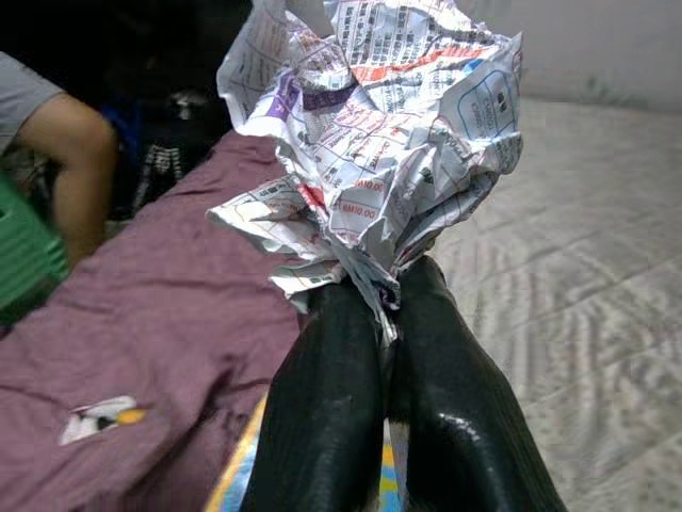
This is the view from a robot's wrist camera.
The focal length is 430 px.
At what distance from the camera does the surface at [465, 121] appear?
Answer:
Approximately 9.2 centimeters.
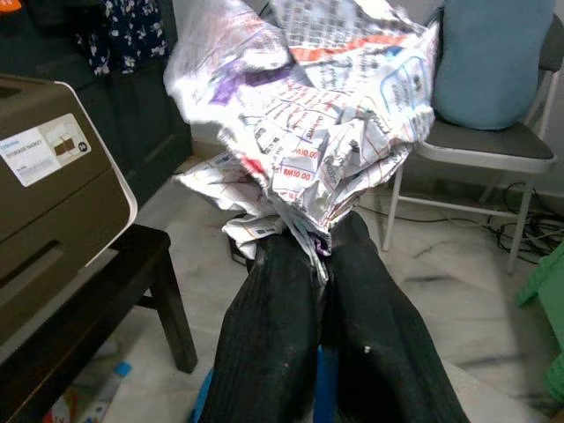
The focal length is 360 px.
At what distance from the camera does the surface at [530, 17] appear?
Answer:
Approximately 98.0 centimeters.
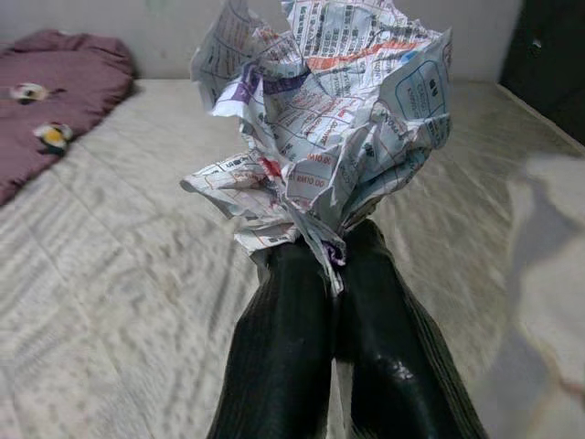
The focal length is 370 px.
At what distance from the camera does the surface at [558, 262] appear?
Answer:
Approximately 38.6 centimeters.
